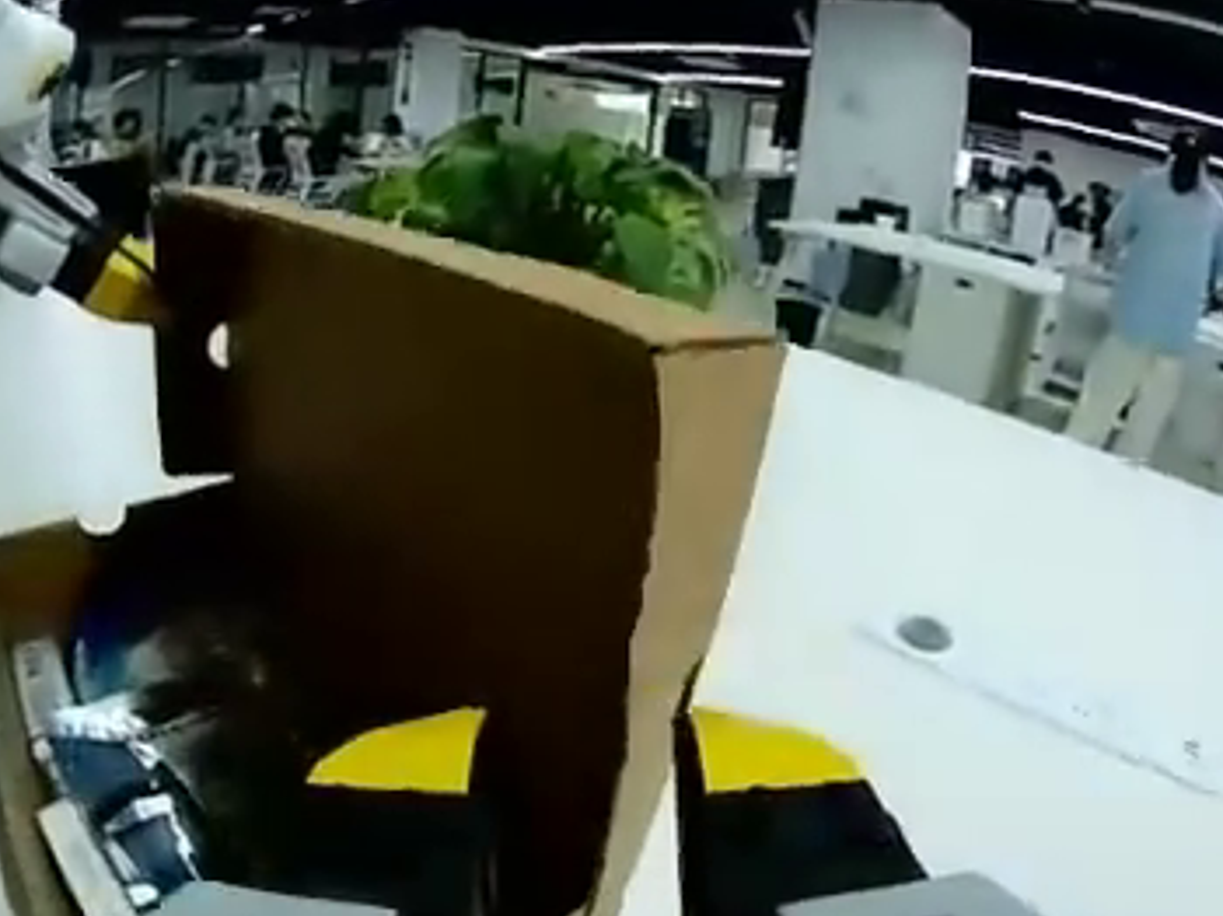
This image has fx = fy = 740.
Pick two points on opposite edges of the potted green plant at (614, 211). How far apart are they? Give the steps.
Actual size ≈ 29.9 cm
Endpoints: (424, 159), (724, 242)
Size in pixels = √((724 - 424)² + (242 - 159)²) = 311 px
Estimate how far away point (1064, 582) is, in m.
0.49
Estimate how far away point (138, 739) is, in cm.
21.7
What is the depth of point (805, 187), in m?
5.46
